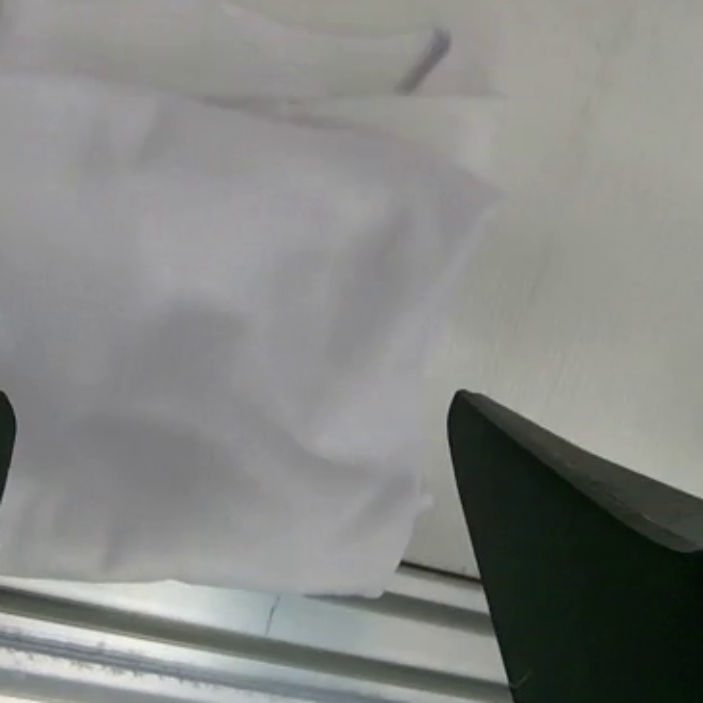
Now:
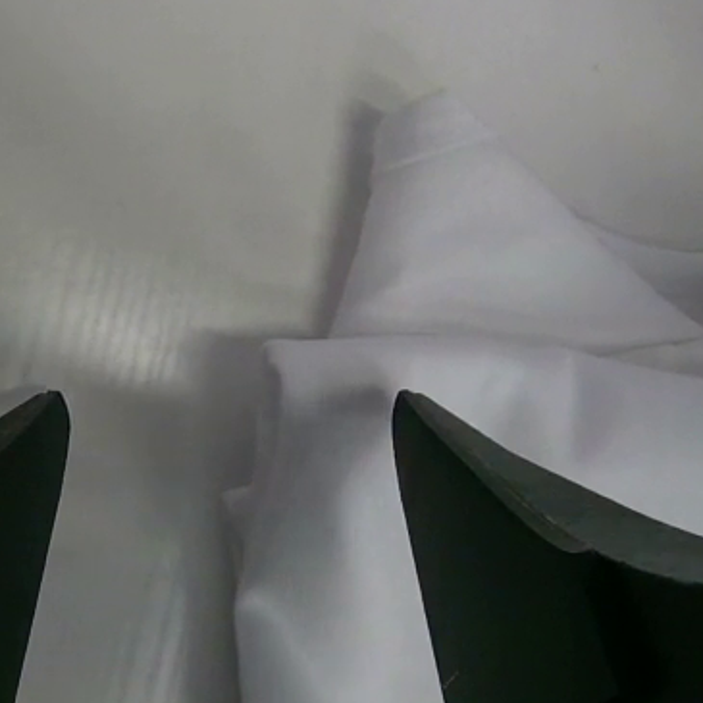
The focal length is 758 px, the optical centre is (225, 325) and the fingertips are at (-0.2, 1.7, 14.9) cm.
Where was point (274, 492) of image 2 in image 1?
out of view
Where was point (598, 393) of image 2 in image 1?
[169, 123]
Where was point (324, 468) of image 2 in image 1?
out of view
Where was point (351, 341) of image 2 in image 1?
out of view
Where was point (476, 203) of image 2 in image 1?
out of view
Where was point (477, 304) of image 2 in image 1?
[98, 54]
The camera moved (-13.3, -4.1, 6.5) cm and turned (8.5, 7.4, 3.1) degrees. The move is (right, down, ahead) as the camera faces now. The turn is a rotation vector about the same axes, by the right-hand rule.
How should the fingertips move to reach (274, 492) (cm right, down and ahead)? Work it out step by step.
In image 1: out of view, so can't triangulate
Estimated depth: about 16.2 cm
Right of the camera = (x - centre x) * depth / focal length = (274 - 225) * 16.2 / 758 = 1.0 cm
Down from the camera = (y - centre y) * depth / focal length = (492 - 325) * 16.2 / 758 = 3.6 cm
Offset = (right, down, depth) - fingertips = (1.0, 3.6, 16.2) - (-0.2, 1.7, 14.9) = (1.2, 1.9, 1.3) cm
Is that point where the fingertips would close? no
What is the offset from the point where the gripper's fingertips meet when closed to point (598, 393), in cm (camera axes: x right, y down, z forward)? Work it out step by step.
In image 1: (169, 123)
Lens distortion: small
Without the rotation = (169, 123) rotated by (-8.5, -7.4, -3.1) degrees = (64, 243)
Shift in x = 64 - 598 = -534 px
Pixels from centre = 64 - 225 = -161 px
Depth = (focal length * move right - pixels from centre * move ahead) / shift = (758 * (-13.3) - (-161) * 6.5) / (-534) = (-10081.4 - (-1046.5)) / (-534) = -9034.9 / (-534) = 16.9 cm
Right of the camera = (x - centre x) * depth / focal length = (598 - 225) * 16.9 / 758 = 8.3 cm
Down from the camera = (y - centre y) * depth / focal length = (393 - 325) * 16.9 / 758 = 1.5 cm
Offset = (right, down, depth) - fingertips = (8.3, 1.5, 16.9) - (-0.2, 1.7, 14.9) = (8.5, -0.2, 2.0) cm
Is that point where the fingertips would close? no
